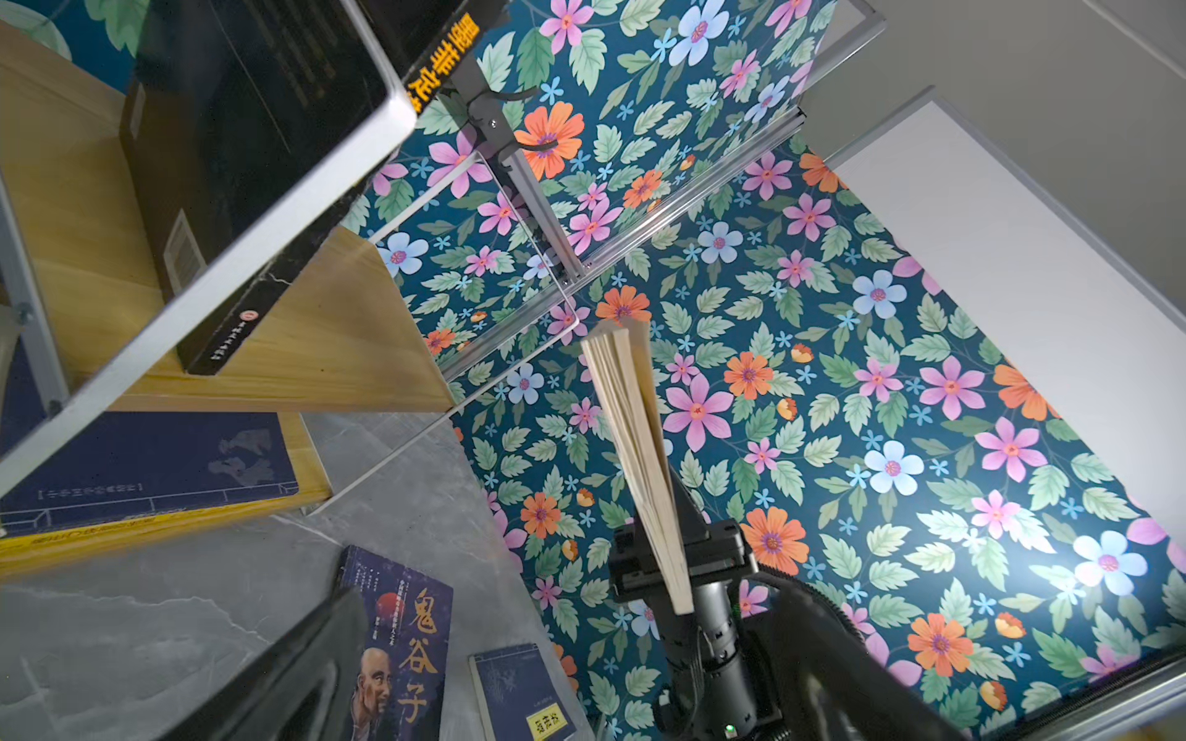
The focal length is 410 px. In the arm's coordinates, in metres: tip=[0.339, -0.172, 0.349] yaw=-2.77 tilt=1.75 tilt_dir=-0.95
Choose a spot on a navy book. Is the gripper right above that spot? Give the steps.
Navy book: at (397, 698)
Spot straight below the gripper: below the image
Error right in the image ≈ 0.143 m
Error up in the image ≈ 0.277 m
Image right, in the arm's axes = (cos(yaw), sin(yaw)) = (cos(-2.77), sin(-2.77)) = (-0.932, -0.363)
Image up, in the arm's axes = (-sin(yaw), cos(yaw)) = (0.363, -0.932)
Move = error right × image right + error up × image up = 0.143 × (-0.932, -0.363) + 0.277 × (0.363, -0.932) = (-0.033, -0.310) m
Target = tip + move = (0.339, -0.172) + (-0.033, -0.310) = (0.306, -0.482) m
Length of the move = √((-0.033)² + (-0.310)²) = 0.312 m
Lined up (within 0.02 m)? 0.312 ≥ 0.02, so no
